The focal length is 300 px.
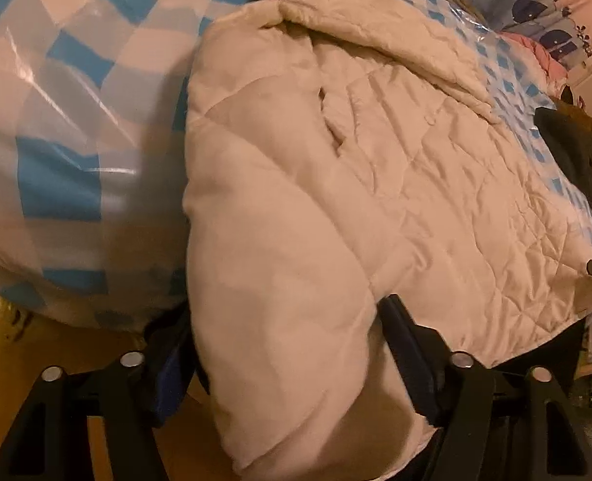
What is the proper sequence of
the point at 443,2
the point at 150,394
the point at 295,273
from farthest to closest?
the point at 443,2, the point at 295,273, the point at 150,394

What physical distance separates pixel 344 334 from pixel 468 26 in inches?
44.81

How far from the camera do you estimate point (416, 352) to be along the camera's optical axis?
82 millimetres

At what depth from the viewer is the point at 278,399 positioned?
0.075 metres

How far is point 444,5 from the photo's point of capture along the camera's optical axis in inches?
26.61

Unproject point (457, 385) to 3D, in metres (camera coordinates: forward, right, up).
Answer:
(0.067, 0.044, -0.040)

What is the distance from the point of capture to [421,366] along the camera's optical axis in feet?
0.253

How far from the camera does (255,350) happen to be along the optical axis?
0.255 ft

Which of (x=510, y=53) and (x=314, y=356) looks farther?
(x=510, y=53)

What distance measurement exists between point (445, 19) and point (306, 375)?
1035 mm

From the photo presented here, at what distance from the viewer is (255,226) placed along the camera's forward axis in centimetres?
8.8

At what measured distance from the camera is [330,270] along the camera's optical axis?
92mm

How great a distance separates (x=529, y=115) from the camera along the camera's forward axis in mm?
729

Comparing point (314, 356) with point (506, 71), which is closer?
point (314, 356)

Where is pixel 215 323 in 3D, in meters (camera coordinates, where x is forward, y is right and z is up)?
(0.083, -0.023, -0.025)

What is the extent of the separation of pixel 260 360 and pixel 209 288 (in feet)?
0.086

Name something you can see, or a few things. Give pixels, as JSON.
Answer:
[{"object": "cream quilted jacket", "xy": [393, 176]}, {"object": "blue-and-white checked plastic sheet", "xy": [38, 110]}, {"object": "dark garment", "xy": [574, 149]}]

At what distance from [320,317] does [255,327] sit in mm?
20
